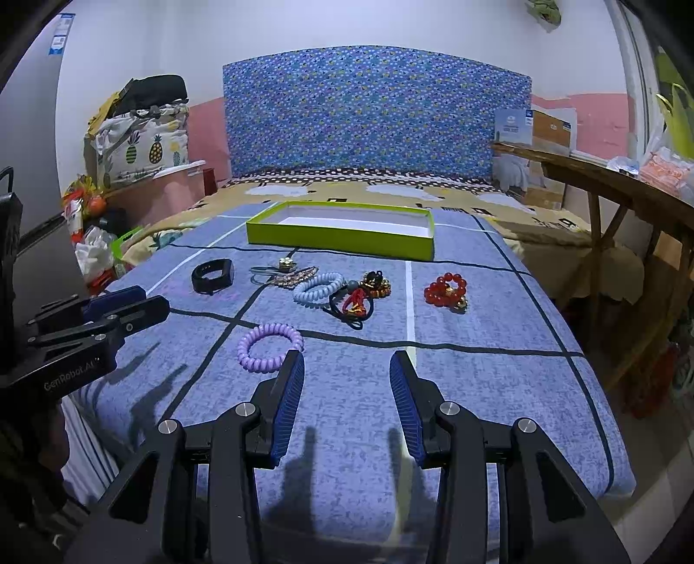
what depth is pixel x=475, y=394 at
A rough figure will do.
Looks like 16 cm.

Tell me whether pixel x=159, y=248 is closer to the camera than pixel x=178, y=280.
No.

Camera distance of pixel x=364, y=365? A rough figure will do.
Around 19 cm.

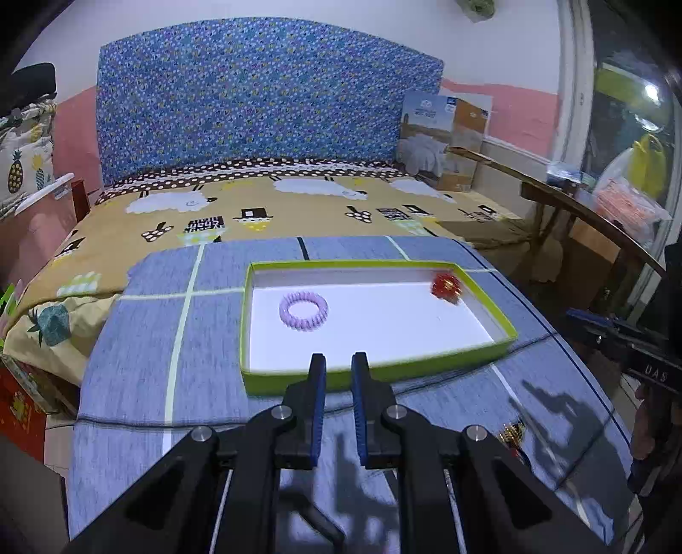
what depth is pixel x=353, y=218 at
A rough figure will do.
Looks like 71 cm.

Tell me whether pixel x=213, y=330 is closer to the camera than pixel x=420, y=84.
Yes.

Camera distance of pixel x=265, y=180? A rough figure will do.
Around 96 cm.

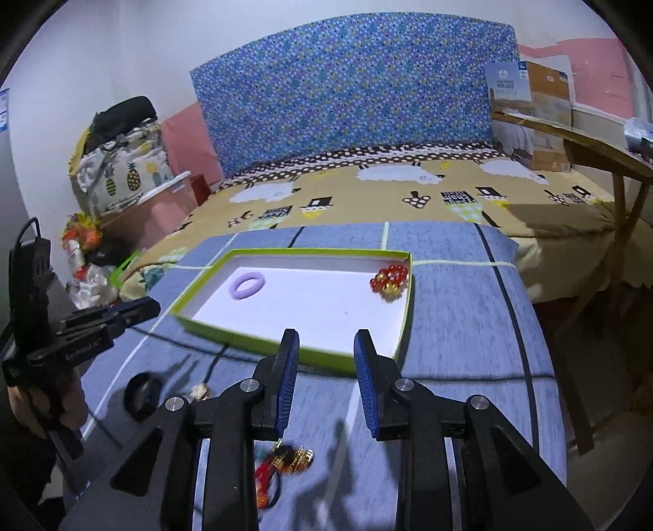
what depth is pixel x=134, y=390 at
A rough figure will do.
Looks like 20 cm.

Tell me whether pixel x=418, y=433 is closer to the camera than pixel x=374, y=126.
Yes.

Camera distance of pixel x=484, y=207? A rough figure will do.
Around 55 cm.

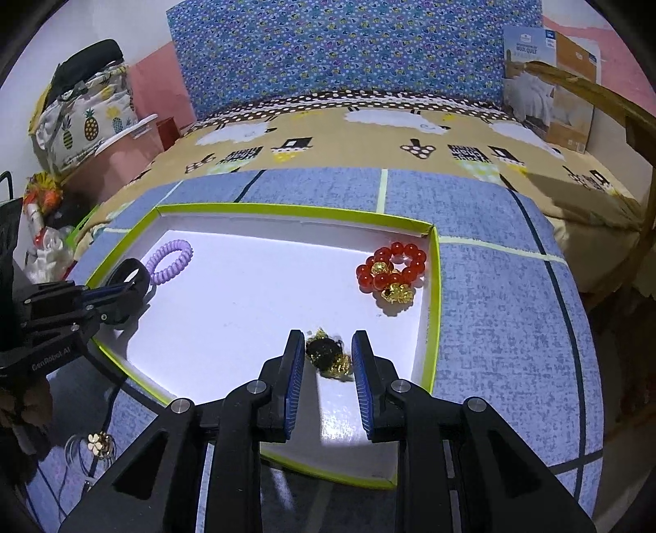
what depth is pixel x=384, y=227 at
A rough figure will do.
Looks like 17 cm.

Tell me whether pixel x=430, y=375 is closer to the camera than pixel x=157, y=124.
Yes.

Camera distance of pixel x=295, y=118? A rough figure will do.
Around 76 cm.

